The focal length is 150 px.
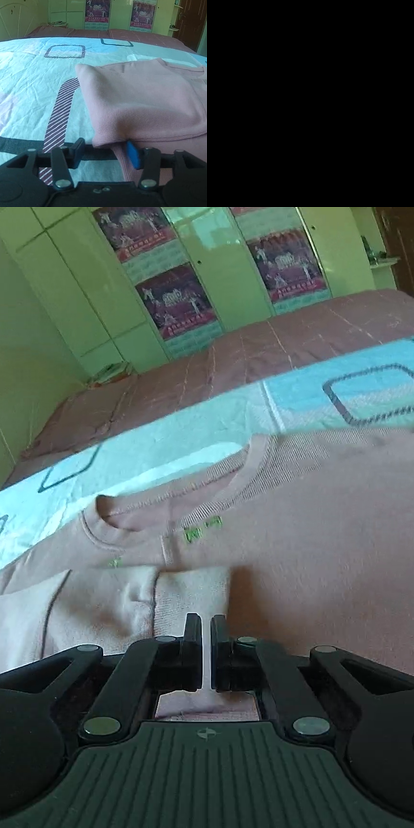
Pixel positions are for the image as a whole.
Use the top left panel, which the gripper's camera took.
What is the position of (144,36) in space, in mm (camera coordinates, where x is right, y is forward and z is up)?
(483, 1537, 797)

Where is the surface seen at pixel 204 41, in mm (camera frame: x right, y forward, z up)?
(2439, 2651, 1530)

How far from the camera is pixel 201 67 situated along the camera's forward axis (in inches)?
15.36

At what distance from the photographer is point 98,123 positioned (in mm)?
154

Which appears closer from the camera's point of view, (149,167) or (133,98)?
(149,167)

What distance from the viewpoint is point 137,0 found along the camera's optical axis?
73.61 inches

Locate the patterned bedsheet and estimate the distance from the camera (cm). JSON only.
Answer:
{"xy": [12, 84], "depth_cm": 23.1}

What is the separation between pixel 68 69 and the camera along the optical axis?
0.951 ft

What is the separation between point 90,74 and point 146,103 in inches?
3.69

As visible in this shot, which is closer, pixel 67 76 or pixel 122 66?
pixel 67 76

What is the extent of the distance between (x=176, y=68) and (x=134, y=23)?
7.251ft

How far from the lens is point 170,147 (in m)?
0.155

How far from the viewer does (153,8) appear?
1.942 metres

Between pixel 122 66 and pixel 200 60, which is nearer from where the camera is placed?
pixel 122 66

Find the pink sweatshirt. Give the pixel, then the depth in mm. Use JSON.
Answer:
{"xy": [149, 100], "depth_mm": 215}

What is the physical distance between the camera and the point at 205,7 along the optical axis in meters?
2.125

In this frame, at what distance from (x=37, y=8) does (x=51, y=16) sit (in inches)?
23.16

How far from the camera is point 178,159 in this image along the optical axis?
3.16 inches

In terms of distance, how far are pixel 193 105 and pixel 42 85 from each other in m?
0.263
